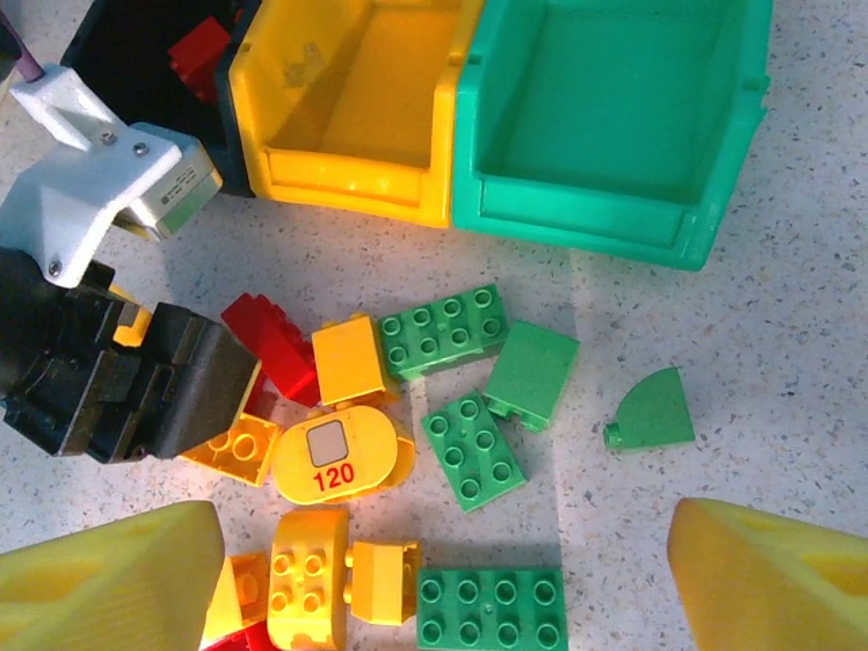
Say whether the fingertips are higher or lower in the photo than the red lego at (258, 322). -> The fingertips are lower in the photo.
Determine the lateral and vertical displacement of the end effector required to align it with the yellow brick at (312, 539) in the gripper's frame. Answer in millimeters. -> Aligning the claw with the yellow brick at (312, 539) in the end effector's frame takes 60 millimeters to the left and 127 millimeters down.
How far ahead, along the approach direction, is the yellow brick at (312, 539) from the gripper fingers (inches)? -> The yellow brick at (312, 539) is 4.4 inches ahead.
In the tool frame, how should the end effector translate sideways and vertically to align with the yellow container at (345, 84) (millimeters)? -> Move 63 millimeters to the left and 64 millimeters up.
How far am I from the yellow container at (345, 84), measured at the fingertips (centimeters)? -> Estimated at 32.8 centimeters.
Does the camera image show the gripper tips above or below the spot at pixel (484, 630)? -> The gripper tips appear above the spot at pixel (484, 630) in the camera image.
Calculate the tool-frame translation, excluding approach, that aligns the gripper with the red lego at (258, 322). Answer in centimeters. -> The in-plane displacement from the gripper axis to the red lego at (258, 322) amounts to 9.6 centimeters to the left and 4.7 centimeters down.
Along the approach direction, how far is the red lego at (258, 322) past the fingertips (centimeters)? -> 18.3 centimeters ahead.
